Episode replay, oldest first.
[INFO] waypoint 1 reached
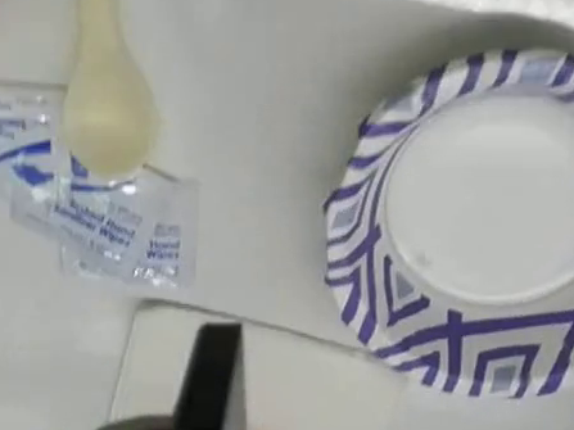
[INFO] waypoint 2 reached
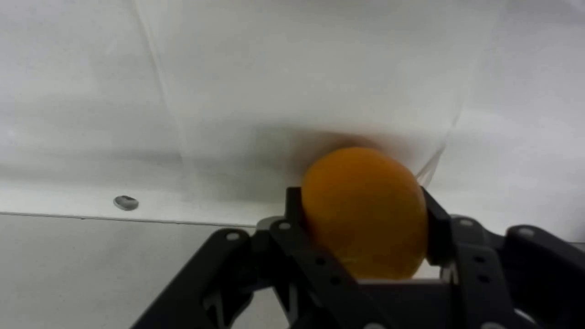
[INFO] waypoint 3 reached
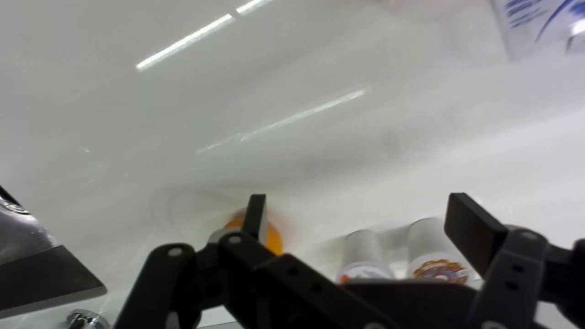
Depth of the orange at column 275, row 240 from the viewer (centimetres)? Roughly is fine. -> 30
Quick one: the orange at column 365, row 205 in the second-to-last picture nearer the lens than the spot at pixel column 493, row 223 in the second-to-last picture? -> Yes
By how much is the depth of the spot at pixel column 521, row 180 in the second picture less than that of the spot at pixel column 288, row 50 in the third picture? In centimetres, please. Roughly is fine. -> 4
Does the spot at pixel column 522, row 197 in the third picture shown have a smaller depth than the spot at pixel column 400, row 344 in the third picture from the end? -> Yes
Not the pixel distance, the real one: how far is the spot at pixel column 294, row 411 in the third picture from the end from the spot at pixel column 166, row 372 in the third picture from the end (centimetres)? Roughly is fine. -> 6
